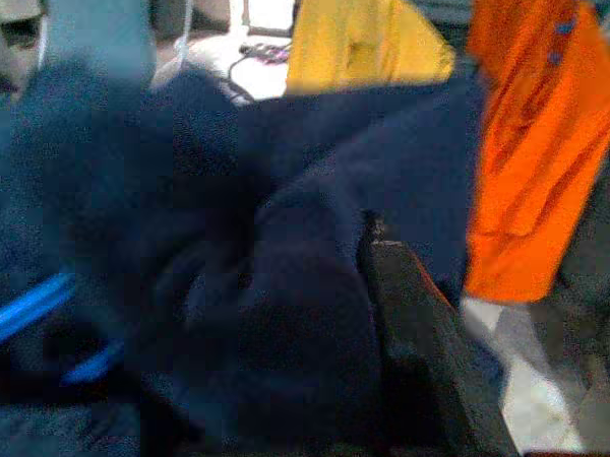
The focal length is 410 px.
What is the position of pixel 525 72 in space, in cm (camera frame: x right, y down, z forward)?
(40.6, -28.8, 75.3)

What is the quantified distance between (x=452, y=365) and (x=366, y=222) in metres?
0.037

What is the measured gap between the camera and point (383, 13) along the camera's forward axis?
2.321 feet

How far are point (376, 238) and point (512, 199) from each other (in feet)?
2.709

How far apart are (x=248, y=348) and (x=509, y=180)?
2.753 feet

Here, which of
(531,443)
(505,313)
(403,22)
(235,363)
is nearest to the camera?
(235,363)

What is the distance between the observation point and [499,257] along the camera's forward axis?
0.883 meters

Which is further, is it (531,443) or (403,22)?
(531,443)

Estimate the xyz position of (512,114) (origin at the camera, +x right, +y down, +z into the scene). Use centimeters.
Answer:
(39.2, -21.6, 77.1)

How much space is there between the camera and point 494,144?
816 millimetres

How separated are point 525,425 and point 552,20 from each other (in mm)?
794

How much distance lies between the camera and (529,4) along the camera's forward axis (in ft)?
2.386

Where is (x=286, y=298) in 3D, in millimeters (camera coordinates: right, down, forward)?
(-3, 11, 65)

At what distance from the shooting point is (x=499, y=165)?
2.656 feet

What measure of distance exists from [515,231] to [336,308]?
34.20 inches

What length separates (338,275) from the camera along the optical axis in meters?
0.067

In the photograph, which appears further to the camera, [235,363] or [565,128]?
[565,128]

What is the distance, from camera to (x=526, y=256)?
84.3 cm

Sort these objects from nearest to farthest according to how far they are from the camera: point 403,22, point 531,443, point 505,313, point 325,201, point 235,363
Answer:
1. point 235,363
2. point 325,201
3. point 403,22
4. point 531,443
5. point 505,313

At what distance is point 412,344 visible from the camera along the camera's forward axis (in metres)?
0.061

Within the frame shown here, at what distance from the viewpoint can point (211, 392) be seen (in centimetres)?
6.2

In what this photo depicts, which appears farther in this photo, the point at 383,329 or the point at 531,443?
the point at 531,443

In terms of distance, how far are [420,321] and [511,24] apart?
0.887m
